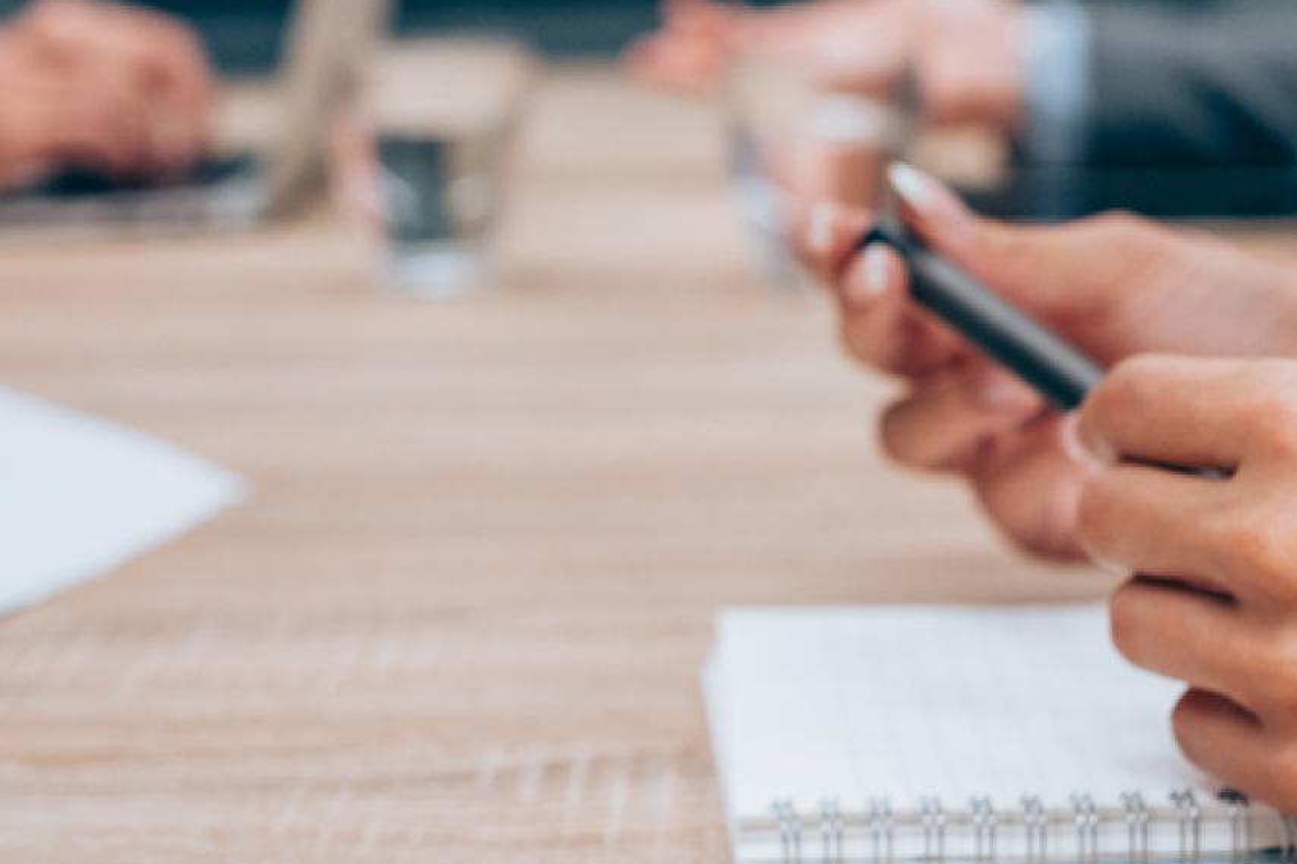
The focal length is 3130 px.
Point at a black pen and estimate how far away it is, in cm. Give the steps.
Position in the image: (981, 307)
Edges: (875, 209), (1085, 402)
Apparent size = √((1085 − 875)² + (402 − 209)²) = 285 px
Actual size ≈ 6.0 cm
Depth = focal length × actual size / apparent size = 3130 × 6.0 / 285 = 65.9 cm
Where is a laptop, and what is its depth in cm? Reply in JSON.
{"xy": [322, 2], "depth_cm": 138.8}
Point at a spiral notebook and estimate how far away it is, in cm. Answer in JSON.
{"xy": [969, 753], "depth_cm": 60.4}
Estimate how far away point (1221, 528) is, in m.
0.58
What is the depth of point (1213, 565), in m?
0.58
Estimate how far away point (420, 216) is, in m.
1.18
